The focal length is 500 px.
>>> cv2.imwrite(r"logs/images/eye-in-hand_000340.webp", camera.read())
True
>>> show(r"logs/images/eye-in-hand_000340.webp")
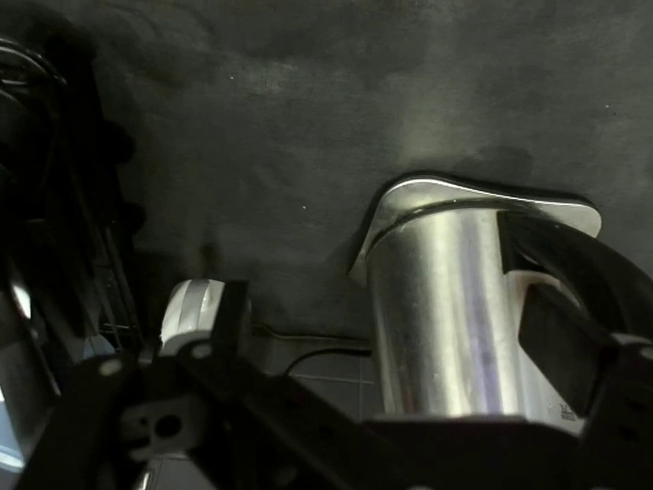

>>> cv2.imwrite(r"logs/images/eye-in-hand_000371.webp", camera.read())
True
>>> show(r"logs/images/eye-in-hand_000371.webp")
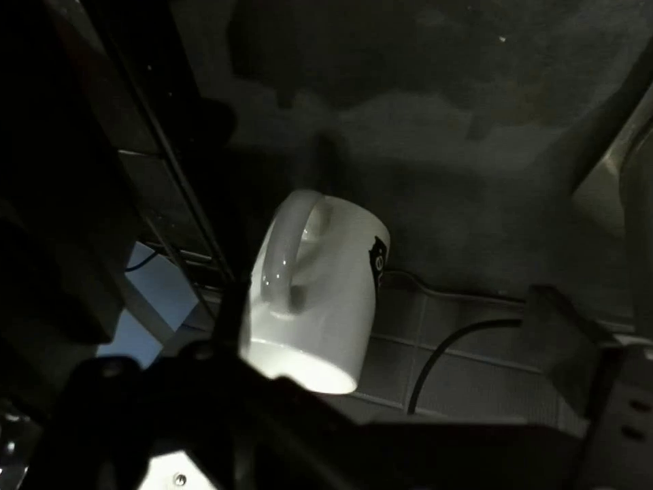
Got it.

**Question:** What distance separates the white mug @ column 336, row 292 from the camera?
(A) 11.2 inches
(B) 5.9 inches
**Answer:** A

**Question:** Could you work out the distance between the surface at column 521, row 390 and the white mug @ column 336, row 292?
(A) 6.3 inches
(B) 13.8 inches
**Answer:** A

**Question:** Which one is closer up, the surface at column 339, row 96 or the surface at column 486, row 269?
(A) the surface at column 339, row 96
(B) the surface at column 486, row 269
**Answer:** A

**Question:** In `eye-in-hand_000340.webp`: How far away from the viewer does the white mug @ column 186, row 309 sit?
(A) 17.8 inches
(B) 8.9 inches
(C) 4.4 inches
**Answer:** A

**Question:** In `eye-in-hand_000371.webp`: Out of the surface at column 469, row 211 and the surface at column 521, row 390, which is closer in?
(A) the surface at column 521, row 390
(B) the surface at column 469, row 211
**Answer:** B

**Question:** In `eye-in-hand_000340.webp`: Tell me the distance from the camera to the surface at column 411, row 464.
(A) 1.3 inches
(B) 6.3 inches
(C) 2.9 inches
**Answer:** C

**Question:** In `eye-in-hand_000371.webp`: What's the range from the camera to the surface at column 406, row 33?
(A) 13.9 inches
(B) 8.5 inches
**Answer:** B

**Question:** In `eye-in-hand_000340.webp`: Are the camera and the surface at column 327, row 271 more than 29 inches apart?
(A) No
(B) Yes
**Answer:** A

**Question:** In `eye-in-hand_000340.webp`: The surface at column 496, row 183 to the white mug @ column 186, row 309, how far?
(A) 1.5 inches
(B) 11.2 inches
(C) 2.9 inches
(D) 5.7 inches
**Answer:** B

